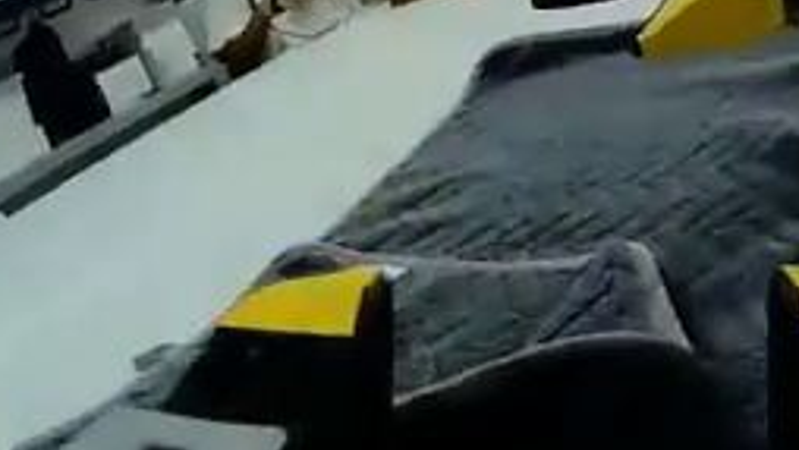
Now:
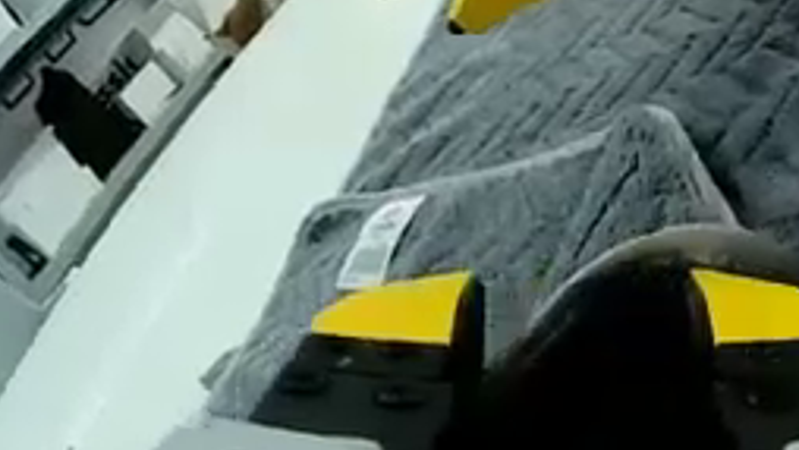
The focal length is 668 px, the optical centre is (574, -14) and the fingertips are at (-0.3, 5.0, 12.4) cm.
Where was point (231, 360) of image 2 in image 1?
[169, 352]
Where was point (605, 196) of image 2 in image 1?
[577, 308]
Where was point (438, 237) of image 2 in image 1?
[412, 305]
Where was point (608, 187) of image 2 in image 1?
[582, 301]
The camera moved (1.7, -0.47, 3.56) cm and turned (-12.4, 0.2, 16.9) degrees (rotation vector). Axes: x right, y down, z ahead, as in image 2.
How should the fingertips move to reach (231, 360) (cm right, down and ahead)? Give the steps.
In image 1: (169, 352)
Lens distortion: too large to triangulate
Depth by eye ≈ 25.5 cm
Right of the camera ≈ -16.6 cm
Down from the camera ≈ 18.1 cm
Offset = (right, down, depth) − fingertips = (-16.6, 18.1, 25.5) − (-0.3, 5.0, 12.4) = (-16.3, 13.1, 13.1) cm
Between the fingers? no
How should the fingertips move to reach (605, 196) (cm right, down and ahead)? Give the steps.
In image 1: (577, 308)
Lens distortion: too large to triangulate
Depth by eye ≈ 19.8 cm
Right of the camera ≈ 1.0 cm
Down from the camera ≈ 6.5 cm
Offset = (right, down, depth) − fingertips = (1.0, 6.5, 19.8) − (-0.3, 5.0, 12.4) = (1.3, 1.5, 7.4) cm
Between the fingers? no
